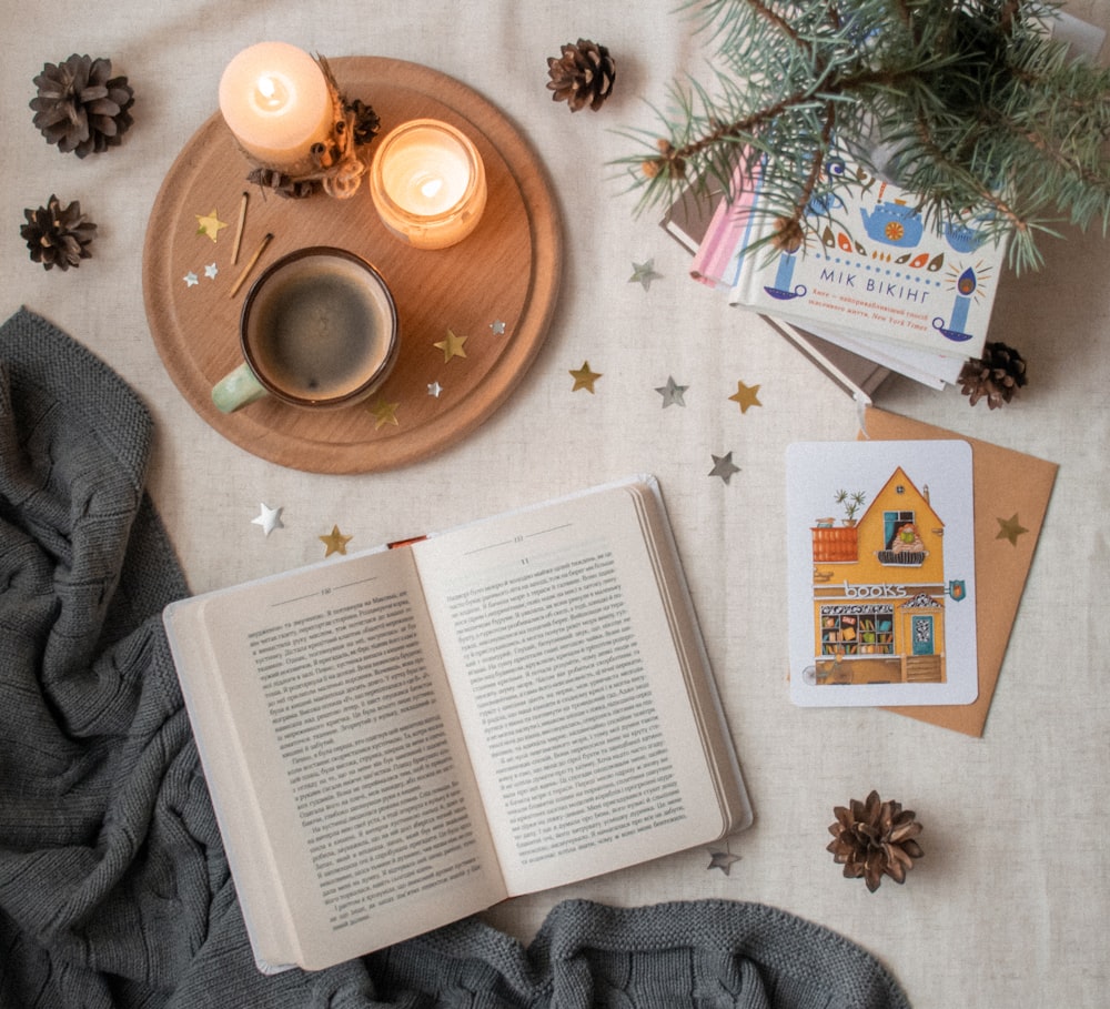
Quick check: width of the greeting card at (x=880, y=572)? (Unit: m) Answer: 0.102
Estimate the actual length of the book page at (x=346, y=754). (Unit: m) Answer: 0.206
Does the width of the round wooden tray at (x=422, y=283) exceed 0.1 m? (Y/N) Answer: Y
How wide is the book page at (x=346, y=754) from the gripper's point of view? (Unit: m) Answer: 0.136
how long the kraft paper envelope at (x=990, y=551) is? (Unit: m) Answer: 0.161
